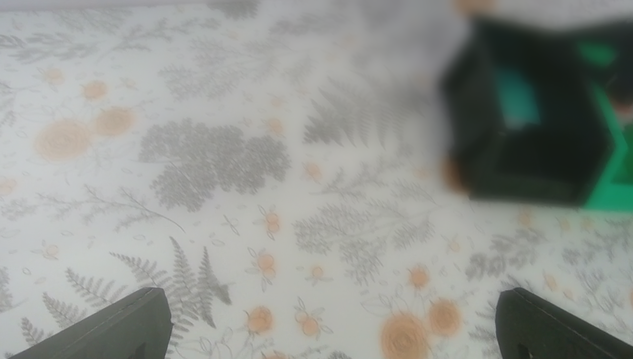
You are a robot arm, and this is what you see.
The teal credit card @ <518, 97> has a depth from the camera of 38 centimeters.
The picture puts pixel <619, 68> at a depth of 24 centimeters.
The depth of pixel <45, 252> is 26 centimeters.
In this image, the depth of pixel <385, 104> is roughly 38 centimeters.
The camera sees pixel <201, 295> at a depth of 27 centimeters.
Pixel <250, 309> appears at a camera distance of 27 centimeters.
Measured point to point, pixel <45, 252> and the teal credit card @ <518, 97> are 46 centimeters apart.
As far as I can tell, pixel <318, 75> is 38 centimeters from the camera.
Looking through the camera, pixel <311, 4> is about 42 centimeters away.
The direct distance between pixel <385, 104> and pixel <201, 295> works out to 26 centimeters.
